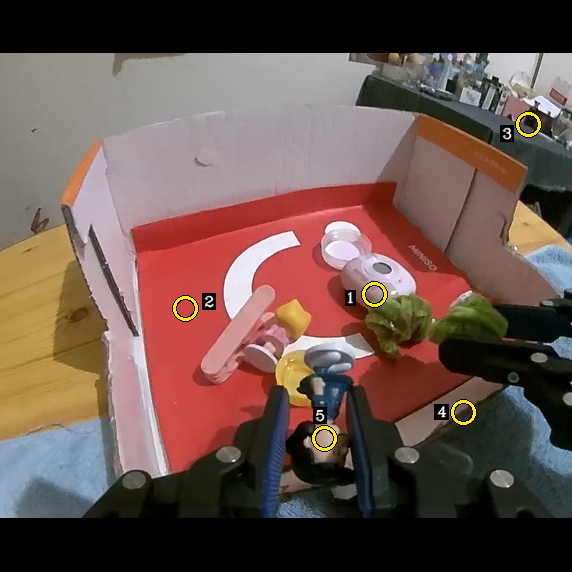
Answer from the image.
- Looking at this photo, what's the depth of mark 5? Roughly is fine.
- ~10 cm
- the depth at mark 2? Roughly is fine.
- ~21 cm
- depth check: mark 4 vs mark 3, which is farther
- mark 3
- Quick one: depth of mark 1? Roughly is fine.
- ~20 cm
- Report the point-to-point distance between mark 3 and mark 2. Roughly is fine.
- ~176 cm
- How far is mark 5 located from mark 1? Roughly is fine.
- ~12 cm
